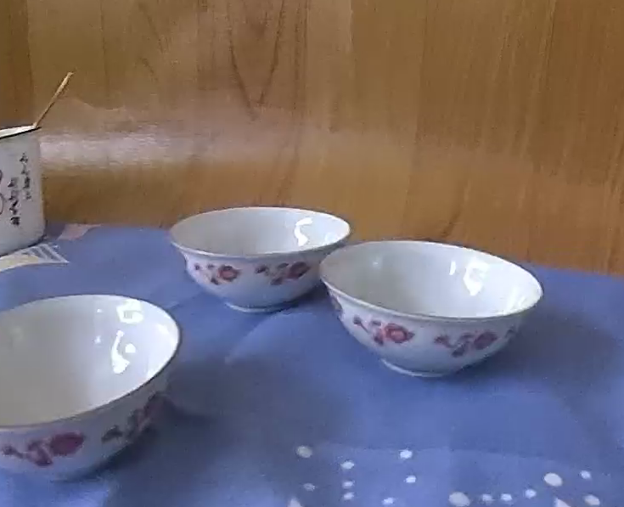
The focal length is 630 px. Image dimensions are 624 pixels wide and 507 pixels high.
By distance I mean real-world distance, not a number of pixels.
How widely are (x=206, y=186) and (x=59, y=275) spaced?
159 millimetres

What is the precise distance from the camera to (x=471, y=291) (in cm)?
27.1

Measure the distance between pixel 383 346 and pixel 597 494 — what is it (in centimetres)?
9.6

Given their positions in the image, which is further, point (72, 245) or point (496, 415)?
point (72, 245)

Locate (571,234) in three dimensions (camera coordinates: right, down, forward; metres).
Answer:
(0.182, -0.018, 0.423)

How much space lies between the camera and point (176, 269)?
1.169 feet

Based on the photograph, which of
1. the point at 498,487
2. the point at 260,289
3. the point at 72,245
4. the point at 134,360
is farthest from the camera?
the point at 72,245

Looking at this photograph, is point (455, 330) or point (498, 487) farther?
point (455, 330)

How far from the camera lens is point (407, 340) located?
0.736ft

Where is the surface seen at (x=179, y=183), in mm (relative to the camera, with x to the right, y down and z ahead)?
(-105, -57, 492)

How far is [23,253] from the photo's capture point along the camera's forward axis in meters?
0.397

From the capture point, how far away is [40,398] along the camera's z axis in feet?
0.688

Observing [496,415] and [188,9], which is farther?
[188,9]

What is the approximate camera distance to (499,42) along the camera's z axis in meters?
0.411

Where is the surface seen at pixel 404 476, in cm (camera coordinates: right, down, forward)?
(2.8, 6.9, 18.6)

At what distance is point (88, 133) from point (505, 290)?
1.330ft

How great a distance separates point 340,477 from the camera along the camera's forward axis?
7.35 inches

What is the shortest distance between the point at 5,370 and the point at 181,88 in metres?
0.333

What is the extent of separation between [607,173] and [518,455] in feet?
0.957

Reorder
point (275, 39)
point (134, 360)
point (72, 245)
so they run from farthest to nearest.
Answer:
point (275, 39), point (72, 245), point (134, 360)

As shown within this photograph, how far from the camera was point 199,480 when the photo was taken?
18.5cm

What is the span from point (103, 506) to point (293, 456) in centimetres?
6.4

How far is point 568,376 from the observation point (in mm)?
242
